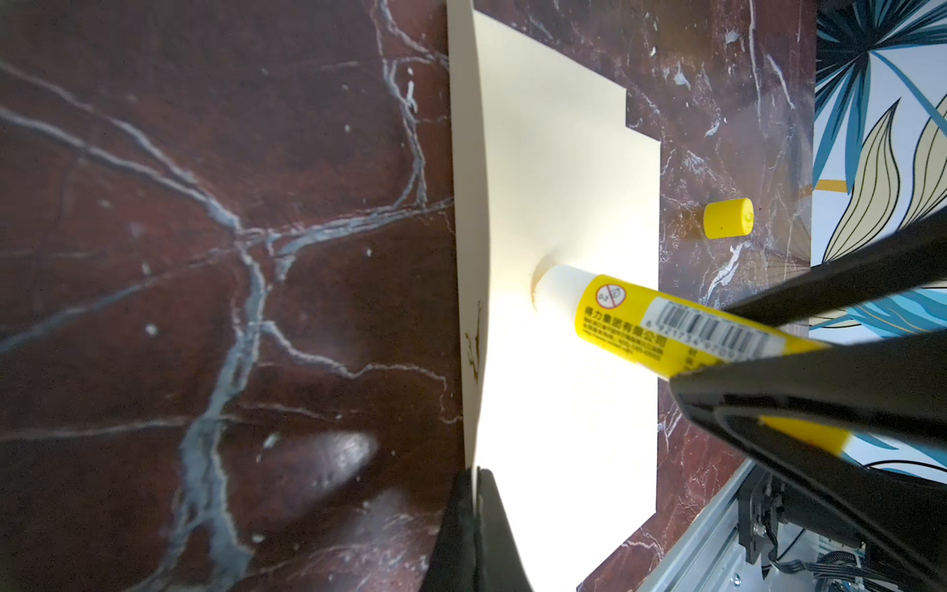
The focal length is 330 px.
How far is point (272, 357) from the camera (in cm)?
8.5
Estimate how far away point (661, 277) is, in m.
0.213
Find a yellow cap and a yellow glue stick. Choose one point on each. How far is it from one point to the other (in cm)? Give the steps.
Yellow cap: at (728, 216), depth ≈ 24.1 cm
Yellow glue stick: at (675, 336), depth ≈ 9.8 cm
Offset across the image ≈ 14.1 cm
Depth offset = 24.1 − 9.8 = 14.3 cm
Total distance = √(offset across the image² + depth offset²) = √(14.1² + 14.3²) = 20.1 cm
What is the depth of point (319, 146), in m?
0.091
